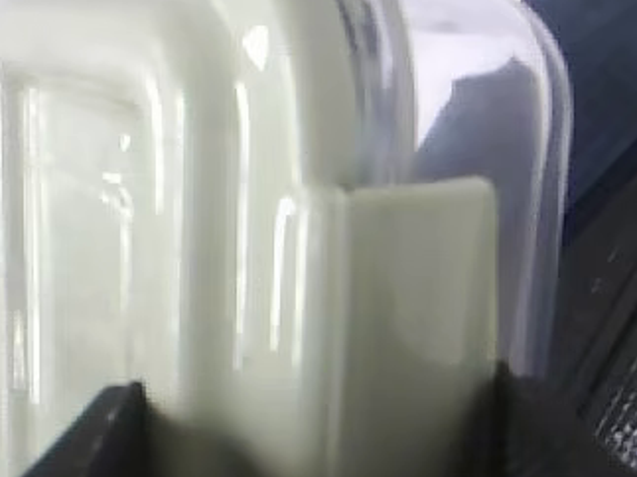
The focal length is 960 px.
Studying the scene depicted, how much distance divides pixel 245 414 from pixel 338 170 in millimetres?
26

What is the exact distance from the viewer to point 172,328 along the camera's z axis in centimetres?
9.9

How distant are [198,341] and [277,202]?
0.059ft

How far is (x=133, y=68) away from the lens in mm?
98

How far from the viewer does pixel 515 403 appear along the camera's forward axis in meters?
0.107

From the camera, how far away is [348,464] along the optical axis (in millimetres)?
90

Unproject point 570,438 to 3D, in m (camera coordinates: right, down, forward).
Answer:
(0.026, 0.020, 0.098)

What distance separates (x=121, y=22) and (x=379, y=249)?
37 mm

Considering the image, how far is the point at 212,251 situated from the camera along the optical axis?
0.311 feet

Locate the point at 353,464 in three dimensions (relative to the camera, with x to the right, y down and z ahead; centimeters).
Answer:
(0.3, 2.1, 9.1)

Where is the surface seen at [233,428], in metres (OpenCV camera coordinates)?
(-0.008, 0.019, 0.095)

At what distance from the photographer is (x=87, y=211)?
0.115 m

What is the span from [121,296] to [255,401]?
2.7 centimetres

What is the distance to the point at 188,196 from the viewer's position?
0.095 metres

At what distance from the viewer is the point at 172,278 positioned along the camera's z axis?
98 millimetres

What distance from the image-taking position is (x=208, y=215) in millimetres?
94
